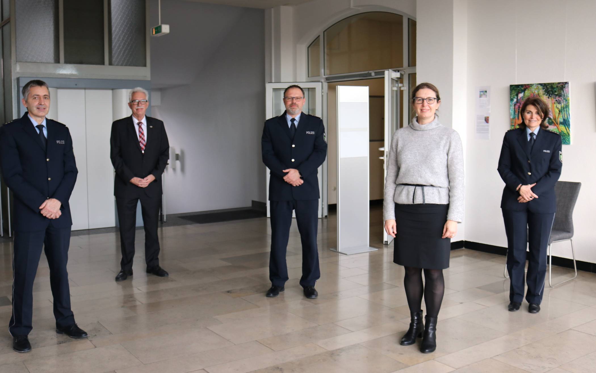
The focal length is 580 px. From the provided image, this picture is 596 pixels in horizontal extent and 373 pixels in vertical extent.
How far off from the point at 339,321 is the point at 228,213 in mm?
6091

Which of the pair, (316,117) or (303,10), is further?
(303,10)

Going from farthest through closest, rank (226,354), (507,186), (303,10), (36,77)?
(303,10) > (36,77) > (507,186) > (226,354)

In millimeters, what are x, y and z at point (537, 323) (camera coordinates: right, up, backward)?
(1784, -1018, -4324)

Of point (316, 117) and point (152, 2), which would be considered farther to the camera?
point (152, 2)

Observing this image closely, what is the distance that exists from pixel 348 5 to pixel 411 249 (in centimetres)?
594

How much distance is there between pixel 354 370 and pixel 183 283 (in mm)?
2481

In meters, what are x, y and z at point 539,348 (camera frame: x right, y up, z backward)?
(1.58, -1.06, -3.81)

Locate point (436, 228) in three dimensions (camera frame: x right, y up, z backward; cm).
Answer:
(86, -26, -360)

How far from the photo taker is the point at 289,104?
4.86 m

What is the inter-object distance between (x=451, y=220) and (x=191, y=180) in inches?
385

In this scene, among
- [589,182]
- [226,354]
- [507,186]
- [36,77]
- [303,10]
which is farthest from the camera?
[303,10]

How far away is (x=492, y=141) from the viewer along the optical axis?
22.2 ft

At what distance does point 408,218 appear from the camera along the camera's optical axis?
12.1ft

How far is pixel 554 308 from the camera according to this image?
15.4ft

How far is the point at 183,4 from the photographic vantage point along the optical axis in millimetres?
10359

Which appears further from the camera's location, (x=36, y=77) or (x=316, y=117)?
(x=36, y=77)

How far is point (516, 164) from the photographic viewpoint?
4.68 m

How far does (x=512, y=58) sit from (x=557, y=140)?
2248 millimetres

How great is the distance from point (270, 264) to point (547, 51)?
3735 mm

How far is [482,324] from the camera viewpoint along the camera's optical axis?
431cm

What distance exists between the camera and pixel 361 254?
267 inches

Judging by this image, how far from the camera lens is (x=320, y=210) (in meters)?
9.66
